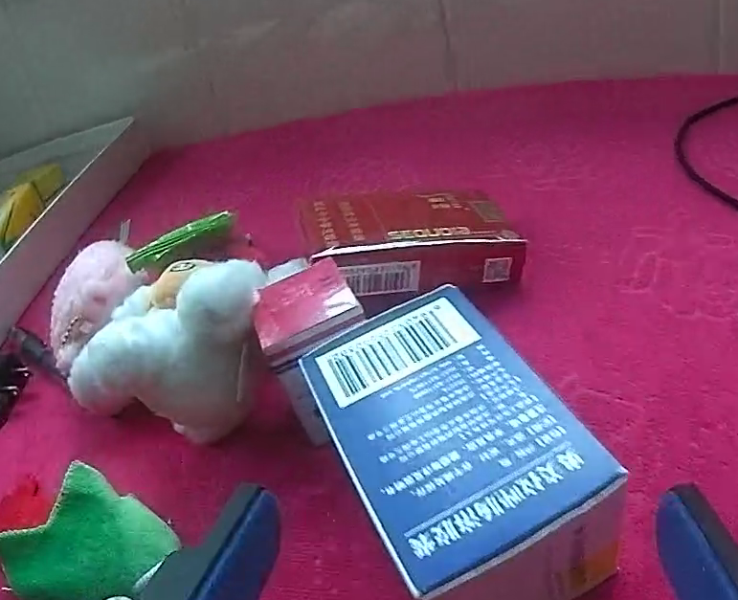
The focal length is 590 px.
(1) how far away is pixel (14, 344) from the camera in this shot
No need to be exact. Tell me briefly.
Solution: Pixel (14, 344) sits about 32 centimetres away.
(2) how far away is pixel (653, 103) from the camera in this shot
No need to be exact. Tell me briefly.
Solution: Pixel (653, 103) sits about 34 centimetres away.
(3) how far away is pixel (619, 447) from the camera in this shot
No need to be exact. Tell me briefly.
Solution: Pixel (619, 447) sits about 17 centimetres away.
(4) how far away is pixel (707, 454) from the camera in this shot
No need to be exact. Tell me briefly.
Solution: Pixel (707, 454) sits about 15 centimetres away.
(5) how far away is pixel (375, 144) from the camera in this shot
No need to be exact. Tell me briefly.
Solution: Pixel (375, 144) sits about 38 centimetres away.
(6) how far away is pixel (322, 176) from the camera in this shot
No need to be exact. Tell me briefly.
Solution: Pixel (322, 176) sits about 37 centimetres away.
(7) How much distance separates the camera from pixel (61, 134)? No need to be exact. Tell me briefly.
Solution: Somewhere near 52 centimetres.
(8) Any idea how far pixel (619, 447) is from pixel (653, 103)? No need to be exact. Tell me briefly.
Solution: About 27 centimetres.
